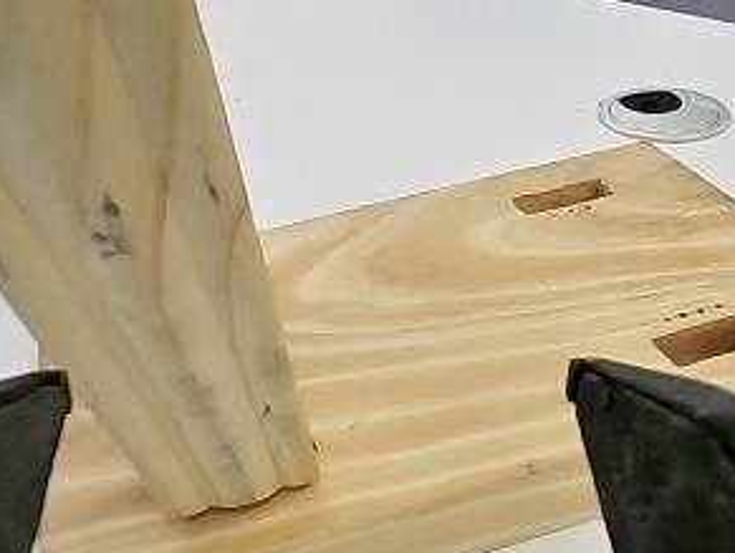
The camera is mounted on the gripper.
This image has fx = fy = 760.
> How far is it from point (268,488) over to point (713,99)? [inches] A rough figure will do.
approx 13 inches
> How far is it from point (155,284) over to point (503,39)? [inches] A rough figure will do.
approx 16 inches
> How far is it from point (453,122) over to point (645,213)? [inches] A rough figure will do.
approx 6 inches
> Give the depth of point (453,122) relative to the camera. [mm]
401 millimetres, roughly.
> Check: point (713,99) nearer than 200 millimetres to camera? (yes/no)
No.
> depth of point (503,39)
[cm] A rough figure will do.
Its depth is about 48 centimetres.
